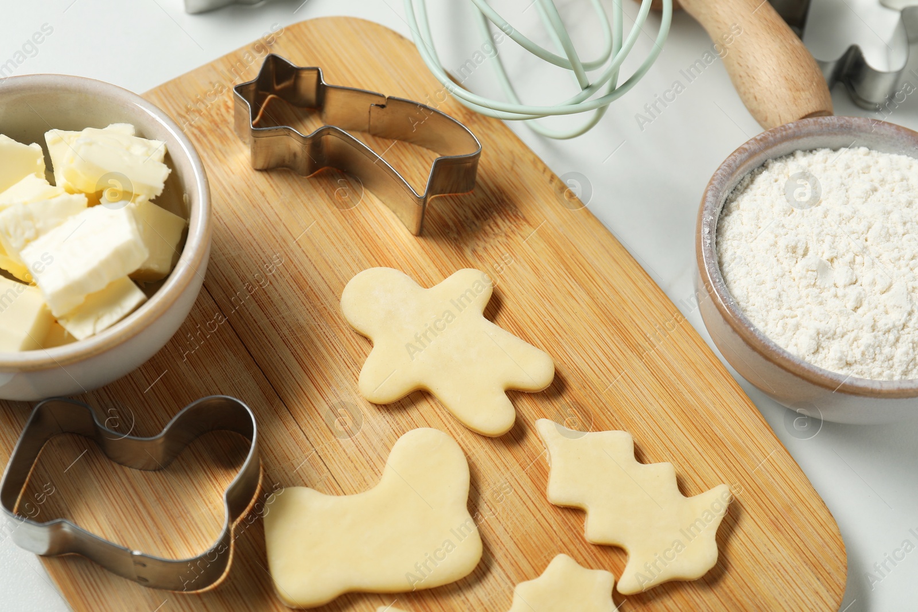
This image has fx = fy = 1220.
1. What is the real-world size of the butter cube @ x=85, y=256 at its longest, in cm? Format: JSON
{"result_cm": 3.2}
2. Before I go further, how long is the metal cookie cutter @ x=347, y=145, in cm? Format: JSON
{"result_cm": 8.5}
3. Which is further into the scene, the metal cookie cutter @ x=347, y=145 or the butter cube @ x=85, y=256? Format: JSON
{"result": "metal cookie cutter"}
